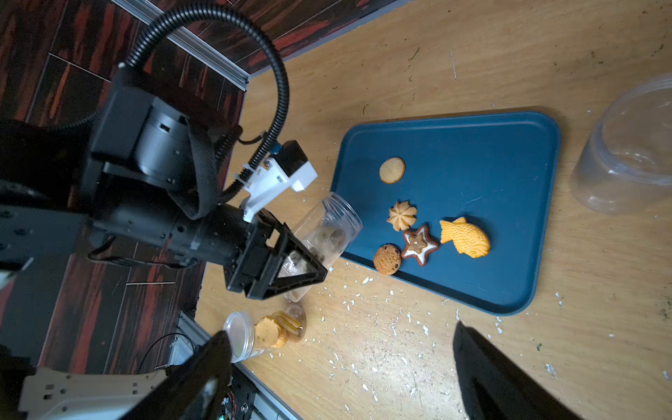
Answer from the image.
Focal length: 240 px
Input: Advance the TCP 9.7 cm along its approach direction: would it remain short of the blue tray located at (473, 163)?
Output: Yes.
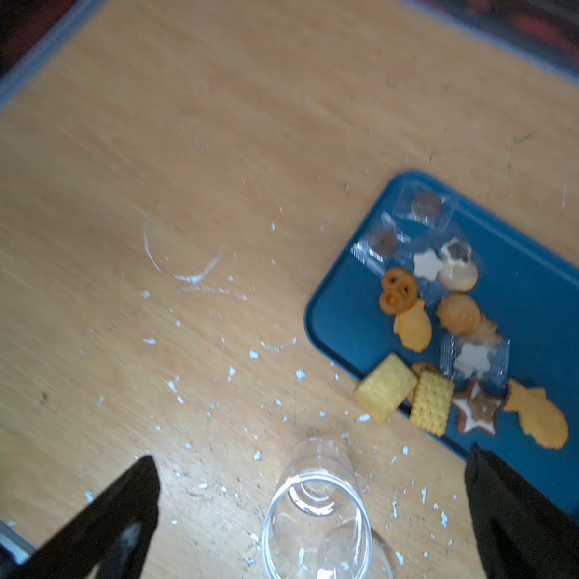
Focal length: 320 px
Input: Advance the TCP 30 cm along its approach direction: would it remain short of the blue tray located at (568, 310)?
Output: No.
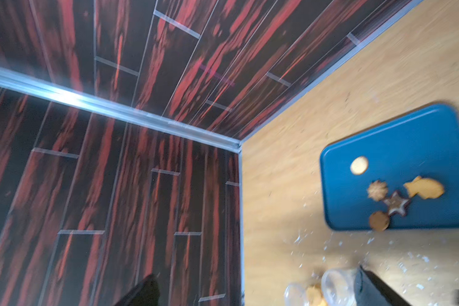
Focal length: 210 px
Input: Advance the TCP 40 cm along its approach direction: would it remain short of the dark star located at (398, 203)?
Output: No.
